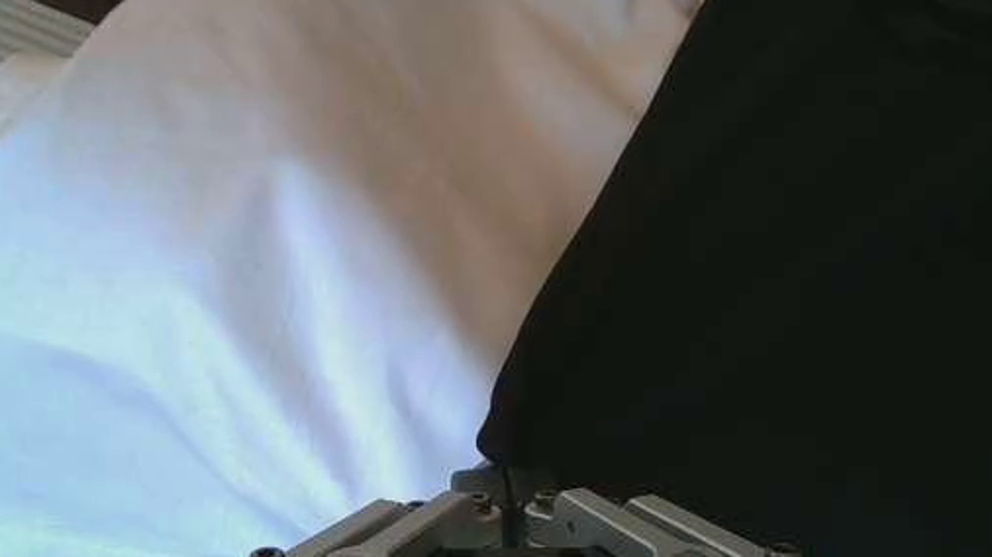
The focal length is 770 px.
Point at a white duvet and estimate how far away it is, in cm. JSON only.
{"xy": [261, 257], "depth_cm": 23.6}
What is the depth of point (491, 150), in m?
0.29
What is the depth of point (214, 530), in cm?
25.0
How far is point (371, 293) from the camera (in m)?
0.24
